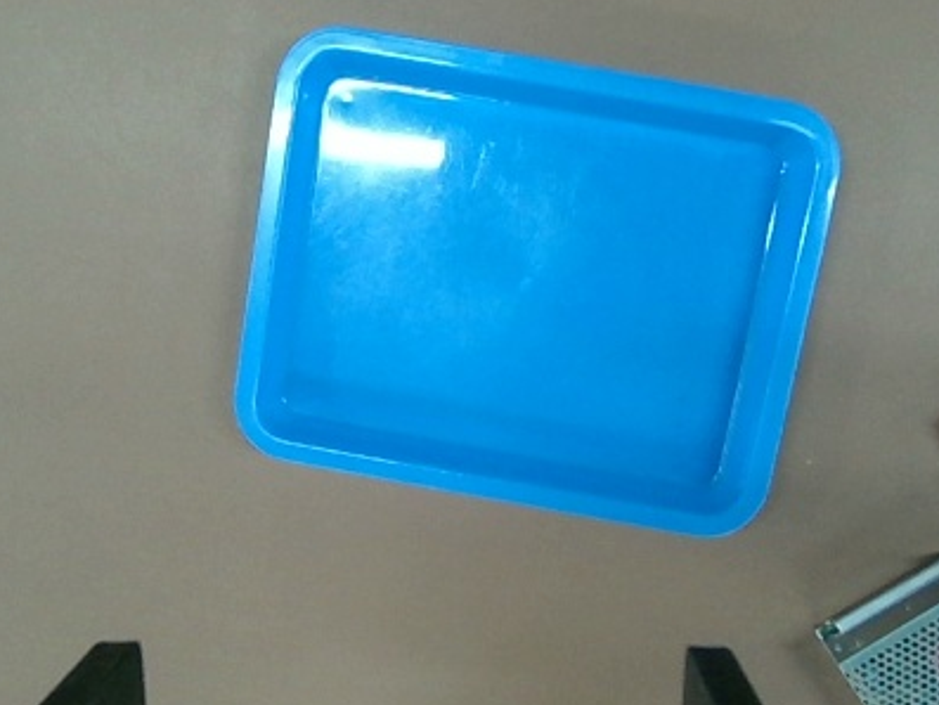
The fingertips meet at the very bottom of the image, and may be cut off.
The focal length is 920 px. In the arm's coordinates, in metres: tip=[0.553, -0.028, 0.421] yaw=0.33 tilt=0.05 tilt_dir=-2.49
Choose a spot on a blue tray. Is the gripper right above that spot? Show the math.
Blue tray: at (535, 280)
Where the gripper would land: (489, 379)
Error right in the picture ≈ 0.030 m
Error up in the picture ≈ 0.062 m
Picture right, in the arm's axes = (cos(yaw), sin(yaw)) = (cos(0.33), sin(0.33)) = (0.946, 0.324)
Picture up, in the arm's axes = (-sin(yaw), cos(yaw)) = (-0.324, 0.946)
Move = error right × picture right + error up × picture up = 0.030 × (0.946, 0.324) + 0.062 × (-0.324, 0.946) = (0.008, 0.068) m
New position = tip + move = (0.553, -0.028) + (0.008, 0.068) = (0.561, 0.040) m
Distance to move = √(0.008² + 0.068²) = 0.068 m
Lined up (within 0.02 m)? 0.068 ≥ 0.02, so no
